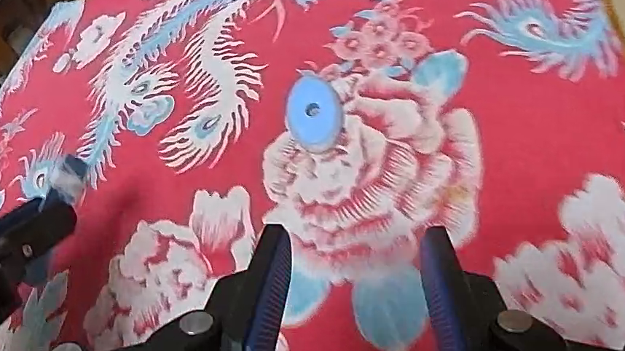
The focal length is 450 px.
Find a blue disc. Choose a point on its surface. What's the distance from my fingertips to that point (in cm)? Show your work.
Where the fingertips would meet: pixel (360, 247), depth ≈ 12.9 cm
Blue disc: pixel (314, 116), depth ≈ 24.5 cm
Forward = object depth - fingertip depth = 24.5 - 12.9 = 11.6 cm
Right of the fingertips ≈ -2.4 cm
Down from the fingertips ≈ -4.1 cm
Total distance = √(forward² + right² + down²) = √(11.6² + (-2.4)² + (-4.1)²) = 12.5 cm
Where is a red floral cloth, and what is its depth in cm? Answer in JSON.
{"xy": [476, 66], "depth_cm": 24.0}
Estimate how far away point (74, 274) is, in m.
0.217
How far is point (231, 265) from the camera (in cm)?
20.1
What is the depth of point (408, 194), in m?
0.203
